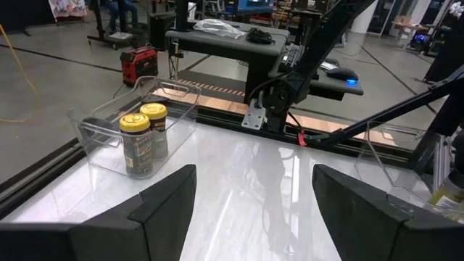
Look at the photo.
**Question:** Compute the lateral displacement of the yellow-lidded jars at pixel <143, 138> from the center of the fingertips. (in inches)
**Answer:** Close to 6.5 inches left.

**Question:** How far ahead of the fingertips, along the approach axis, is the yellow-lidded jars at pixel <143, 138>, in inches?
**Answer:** I'd say 10.9 inches.

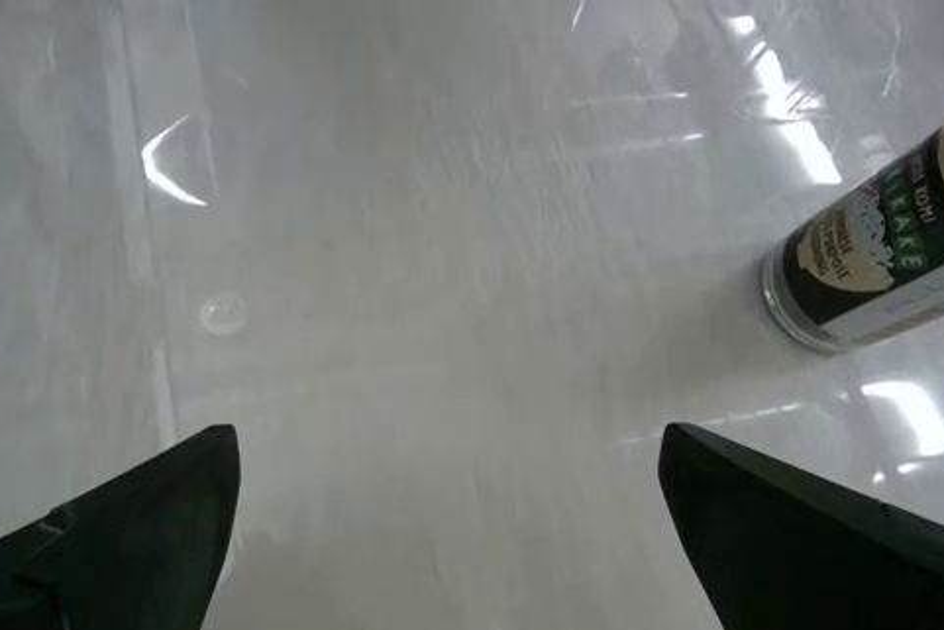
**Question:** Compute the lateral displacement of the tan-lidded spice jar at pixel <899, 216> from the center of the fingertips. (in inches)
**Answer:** Close to 6.0 inches right.

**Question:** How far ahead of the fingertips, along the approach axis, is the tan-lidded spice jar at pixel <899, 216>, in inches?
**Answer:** I'd say 4.6 inches.

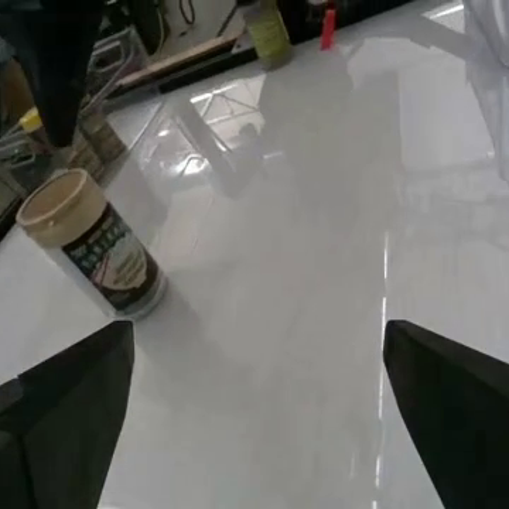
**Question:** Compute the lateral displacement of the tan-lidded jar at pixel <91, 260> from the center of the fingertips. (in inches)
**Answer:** Close to 3.9 inches left.

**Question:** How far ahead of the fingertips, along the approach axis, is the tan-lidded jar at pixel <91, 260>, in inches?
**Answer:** I'd say 7.8 inches.

